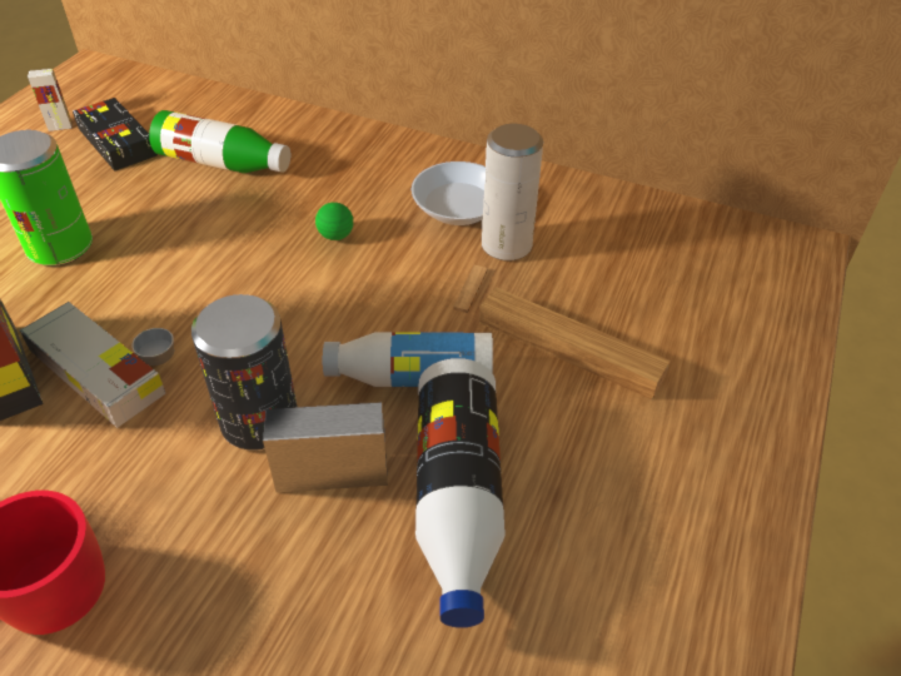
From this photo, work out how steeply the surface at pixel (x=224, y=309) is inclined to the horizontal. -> 0°
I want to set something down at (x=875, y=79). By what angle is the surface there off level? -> 90°
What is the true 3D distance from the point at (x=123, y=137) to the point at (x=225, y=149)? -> 13.5 cm
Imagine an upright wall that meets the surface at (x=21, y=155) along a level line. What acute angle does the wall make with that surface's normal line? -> 1°
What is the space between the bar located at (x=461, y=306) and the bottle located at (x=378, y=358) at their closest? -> 6.1 cm
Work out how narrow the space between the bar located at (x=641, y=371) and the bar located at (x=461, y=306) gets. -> 1.6 cm
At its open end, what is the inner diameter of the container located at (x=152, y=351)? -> 3.4 cm
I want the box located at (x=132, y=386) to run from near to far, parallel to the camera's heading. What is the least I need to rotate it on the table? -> 51°
